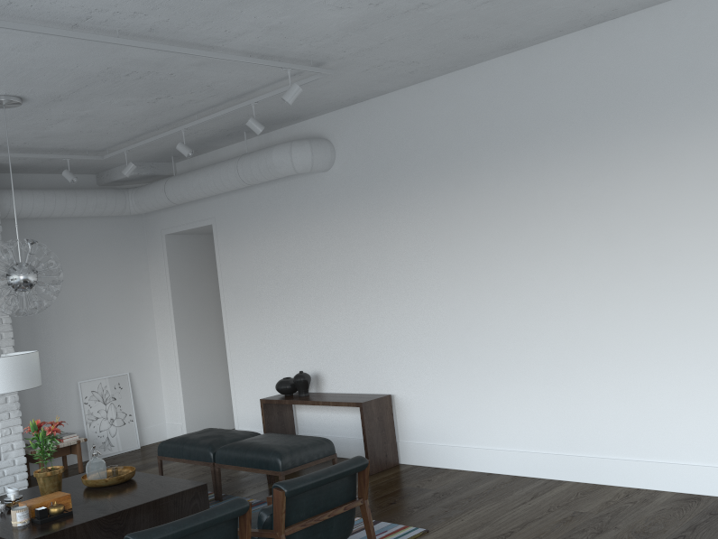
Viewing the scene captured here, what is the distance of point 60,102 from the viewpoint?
5.88m

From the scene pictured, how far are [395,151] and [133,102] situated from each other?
2.22 metres

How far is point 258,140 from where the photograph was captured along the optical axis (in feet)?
26.6

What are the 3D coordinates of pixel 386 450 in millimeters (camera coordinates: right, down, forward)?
(237, 1562, 6964)

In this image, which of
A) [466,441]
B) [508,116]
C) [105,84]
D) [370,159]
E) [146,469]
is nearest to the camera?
[105,84]

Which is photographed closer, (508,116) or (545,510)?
(545,510)

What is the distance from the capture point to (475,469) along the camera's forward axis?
6547mm

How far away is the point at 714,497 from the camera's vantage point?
5.26 m

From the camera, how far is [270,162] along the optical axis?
24.1 feet

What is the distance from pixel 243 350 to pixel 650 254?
4.53m

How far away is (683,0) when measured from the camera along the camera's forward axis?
17.0ft

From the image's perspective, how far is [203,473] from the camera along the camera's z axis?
7.58 metres

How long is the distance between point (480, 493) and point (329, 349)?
225cm

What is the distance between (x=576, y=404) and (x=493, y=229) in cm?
145

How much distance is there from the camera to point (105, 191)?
8.83 meters

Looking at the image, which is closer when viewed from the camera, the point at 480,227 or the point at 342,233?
the point at 480,227

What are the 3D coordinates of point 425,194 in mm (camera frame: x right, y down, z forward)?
(554, -628, 6710)

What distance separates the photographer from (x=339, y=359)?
754cm

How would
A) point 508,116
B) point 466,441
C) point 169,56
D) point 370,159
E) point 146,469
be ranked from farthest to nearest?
1. point 146,469
2. point 370,159
3. point 466,441
4. point 508,116
5. point 169,56

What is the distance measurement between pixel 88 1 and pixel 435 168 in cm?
333

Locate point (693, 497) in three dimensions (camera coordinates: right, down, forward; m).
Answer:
(2.18, 1.48, 5.30)

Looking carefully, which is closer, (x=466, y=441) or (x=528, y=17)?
(x=528, y=17)

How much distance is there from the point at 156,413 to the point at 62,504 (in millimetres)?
4471
